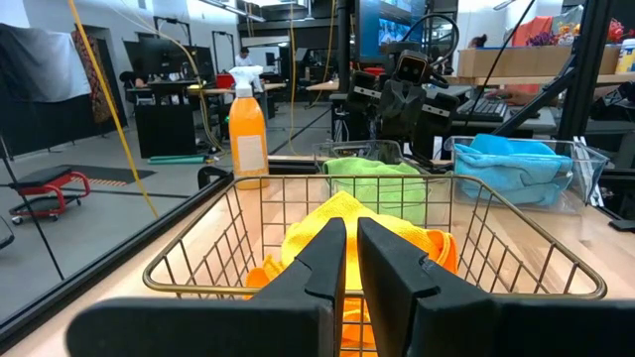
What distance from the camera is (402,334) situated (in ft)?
0.217

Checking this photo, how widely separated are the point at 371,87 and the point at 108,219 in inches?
109.23

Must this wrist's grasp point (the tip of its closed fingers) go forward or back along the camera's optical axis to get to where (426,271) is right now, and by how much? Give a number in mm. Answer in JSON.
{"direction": "back", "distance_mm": 41}

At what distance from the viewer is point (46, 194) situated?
2.781 metres

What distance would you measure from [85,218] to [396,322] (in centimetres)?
324.7

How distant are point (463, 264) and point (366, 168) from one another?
0.201 meters

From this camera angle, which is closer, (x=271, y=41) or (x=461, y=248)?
(x=461, y=248)

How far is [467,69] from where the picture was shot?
90.42 inches

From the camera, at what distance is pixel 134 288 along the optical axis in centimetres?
39.6

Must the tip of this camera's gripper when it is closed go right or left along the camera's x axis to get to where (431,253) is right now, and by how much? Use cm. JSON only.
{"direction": "right", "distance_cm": 10.0}

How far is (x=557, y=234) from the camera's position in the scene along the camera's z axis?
1.616 feet

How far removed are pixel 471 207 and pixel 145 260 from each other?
0.554 metres

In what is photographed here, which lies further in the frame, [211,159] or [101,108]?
[101,108]

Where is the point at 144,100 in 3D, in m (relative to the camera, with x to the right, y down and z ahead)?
(-2.344, -1.079, 4.257)

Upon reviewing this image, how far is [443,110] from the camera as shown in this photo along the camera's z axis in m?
0.574

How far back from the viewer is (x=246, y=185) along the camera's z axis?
709 millimetres

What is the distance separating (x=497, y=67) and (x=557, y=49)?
1.200ft

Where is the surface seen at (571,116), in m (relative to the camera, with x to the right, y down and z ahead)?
(0.510, -0.132, 0.644)

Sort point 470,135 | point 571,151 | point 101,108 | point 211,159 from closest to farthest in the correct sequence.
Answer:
1. point 571,151
2. point 470,135
3. point 211,159
4. point 101,108

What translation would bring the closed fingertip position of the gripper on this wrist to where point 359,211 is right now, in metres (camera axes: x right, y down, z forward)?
(0.033, 0.014, 0.246)

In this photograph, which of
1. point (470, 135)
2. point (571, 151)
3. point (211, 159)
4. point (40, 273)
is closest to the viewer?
point (571, 151)

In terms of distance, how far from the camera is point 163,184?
11.113ft

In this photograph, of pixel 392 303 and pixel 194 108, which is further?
pixel 194 108

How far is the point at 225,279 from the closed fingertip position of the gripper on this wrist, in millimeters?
337

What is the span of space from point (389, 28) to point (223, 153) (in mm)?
3631

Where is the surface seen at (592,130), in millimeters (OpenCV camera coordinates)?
(2118, -398, 2469)

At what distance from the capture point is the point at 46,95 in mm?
5038
